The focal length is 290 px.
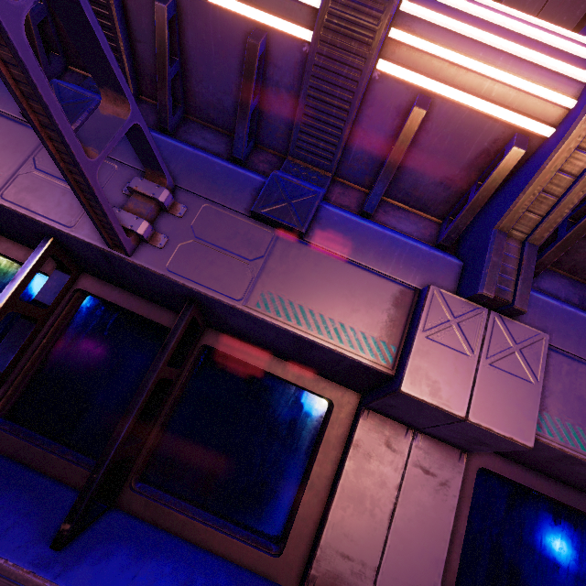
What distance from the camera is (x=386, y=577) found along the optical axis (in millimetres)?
1974

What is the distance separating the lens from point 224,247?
209 cm

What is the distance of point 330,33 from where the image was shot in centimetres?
176

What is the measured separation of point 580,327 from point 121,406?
3.58 metres

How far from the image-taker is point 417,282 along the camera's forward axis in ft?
7.00

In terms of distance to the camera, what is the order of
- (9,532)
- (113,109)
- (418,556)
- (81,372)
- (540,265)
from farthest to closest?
(81,372) > (540,265) > (418,556) > (9,532) > (113,109)

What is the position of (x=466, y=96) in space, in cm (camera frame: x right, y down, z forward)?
(108, -122, 182)

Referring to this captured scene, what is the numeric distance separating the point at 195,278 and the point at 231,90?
1.52 m

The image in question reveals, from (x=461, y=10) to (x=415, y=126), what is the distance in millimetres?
653

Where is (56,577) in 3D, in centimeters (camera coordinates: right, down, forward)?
(-124, 149, 153)

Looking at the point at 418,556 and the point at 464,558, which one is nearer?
the point at 418,556

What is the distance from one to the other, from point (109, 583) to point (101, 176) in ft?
8.37

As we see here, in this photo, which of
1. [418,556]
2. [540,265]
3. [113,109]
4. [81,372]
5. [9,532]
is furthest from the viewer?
[81,372]

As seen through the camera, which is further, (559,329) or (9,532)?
(559,329)

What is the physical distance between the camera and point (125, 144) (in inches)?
88.4

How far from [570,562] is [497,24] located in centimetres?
395

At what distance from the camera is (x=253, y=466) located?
2.35 meters

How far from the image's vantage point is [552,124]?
1792 mm

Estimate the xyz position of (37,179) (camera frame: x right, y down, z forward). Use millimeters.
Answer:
(-1841, -823, 2115)

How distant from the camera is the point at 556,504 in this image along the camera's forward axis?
247cm

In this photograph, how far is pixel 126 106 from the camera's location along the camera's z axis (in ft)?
4.91

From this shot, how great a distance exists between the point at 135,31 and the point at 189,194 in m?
1.30

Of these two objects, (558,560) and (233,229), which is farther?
(558,560)
